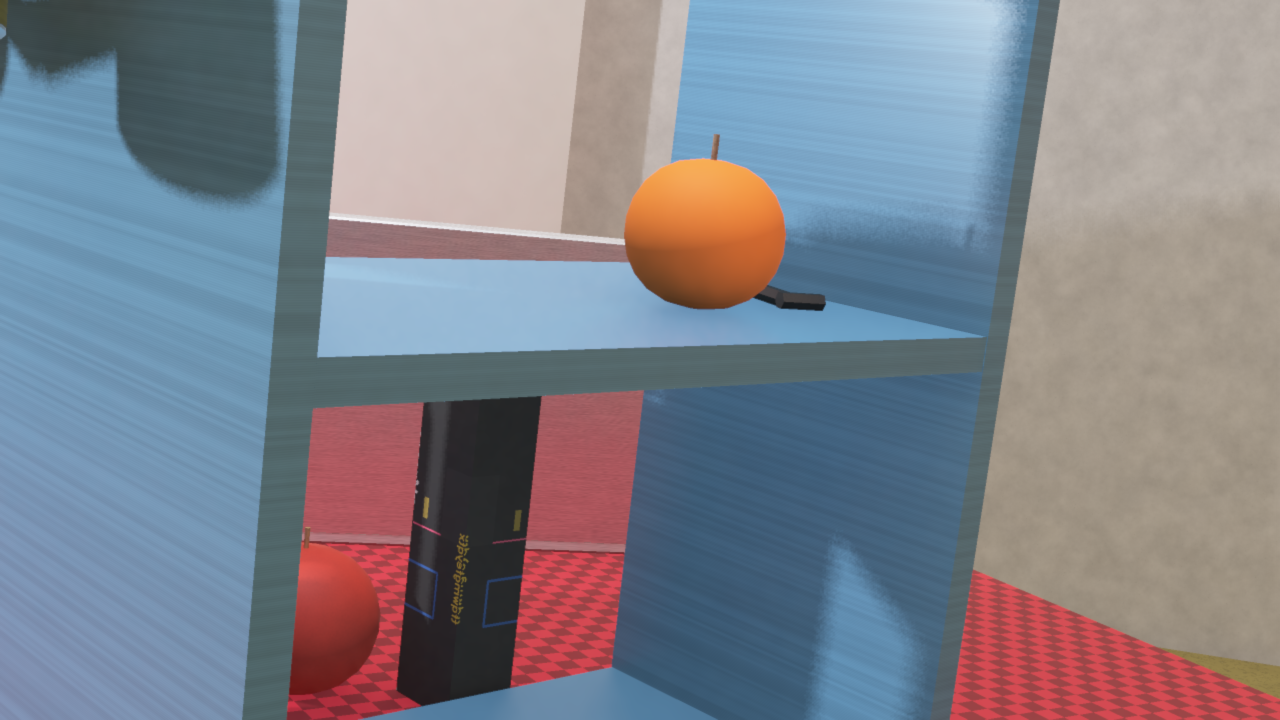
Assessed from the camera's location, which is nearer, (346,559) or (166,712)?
(166,712)

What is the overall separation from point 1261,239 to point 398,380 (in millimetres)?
2966

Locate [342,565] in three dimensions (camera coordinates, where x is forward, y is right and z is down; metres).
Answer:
(0.791, -0.142, 0.098)

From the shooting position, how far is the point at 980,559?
3326 mm

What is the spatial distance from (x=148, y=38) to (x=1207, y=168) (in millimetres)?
2940

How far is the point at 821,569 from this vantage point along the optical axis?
2.430 ft

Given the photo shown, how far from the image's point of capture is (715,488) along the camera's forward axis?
2.585ft

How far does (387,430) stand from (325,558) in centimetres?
23.9

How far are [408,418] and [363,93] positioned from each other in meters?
0.577

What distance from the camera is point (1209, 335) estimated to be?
319.5cm

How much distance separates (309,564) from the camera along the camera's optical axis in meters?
0.781

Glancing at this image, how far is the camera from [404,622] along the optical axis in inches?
31.90

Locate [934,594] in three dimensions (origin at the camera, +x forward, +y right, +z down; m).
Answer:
(0.696, 0.124, 0.099)

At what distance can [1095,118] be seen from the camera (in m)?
3.170

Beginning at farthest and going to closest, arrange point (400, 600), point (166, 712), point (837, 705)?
point (400, 600)
point (837, 705)
point (166, 712)

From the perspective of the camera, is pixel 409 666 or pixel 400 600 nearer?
pixel 409 666

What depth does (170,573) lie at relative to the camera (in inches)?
19.38
